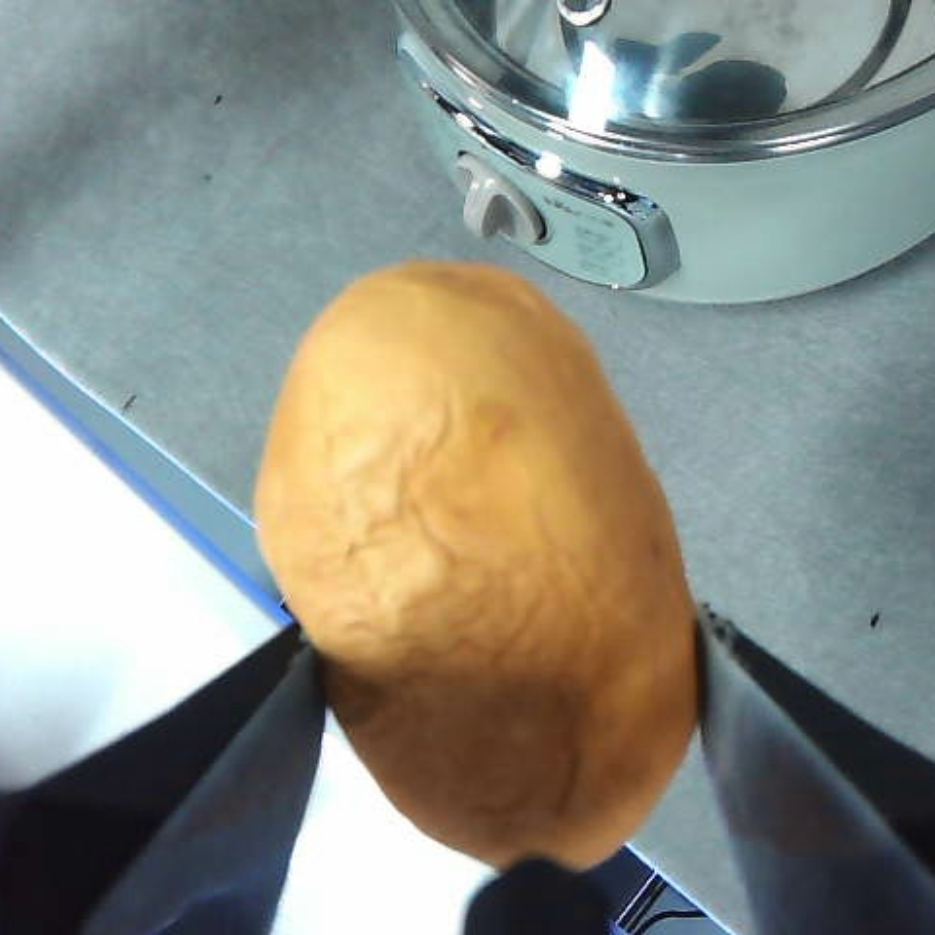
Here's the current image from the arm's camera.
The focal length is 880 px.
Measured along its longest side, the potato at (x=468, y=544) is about 0.082 meters.
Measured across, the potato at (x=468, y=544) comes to 0.049 meters.
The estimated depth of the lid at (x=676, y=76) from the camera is 0.357 meters.
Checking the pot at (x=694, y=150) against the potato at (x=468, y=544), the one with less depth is the potato.
